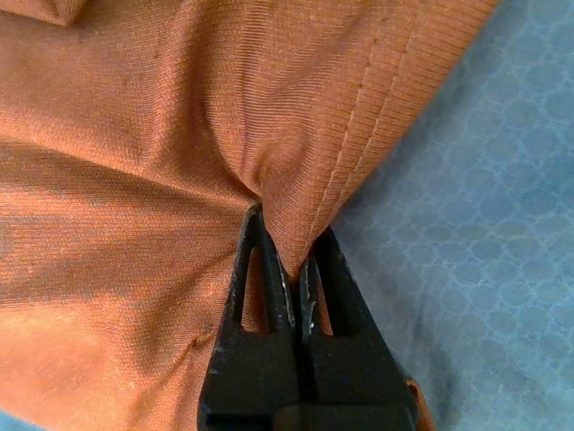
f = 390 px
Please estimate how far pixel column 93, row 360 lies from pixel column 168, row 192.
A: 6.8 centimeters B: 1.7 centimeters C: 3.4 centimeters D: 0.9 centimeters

A

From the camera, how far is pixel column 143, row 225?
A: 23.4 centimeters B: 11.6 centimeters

B

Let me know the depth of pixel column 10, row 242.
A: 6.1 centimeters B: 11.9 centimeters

B

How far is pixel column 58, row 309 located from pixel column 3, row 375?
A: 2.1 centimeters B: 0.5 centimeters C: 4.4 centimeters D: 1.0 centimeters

C

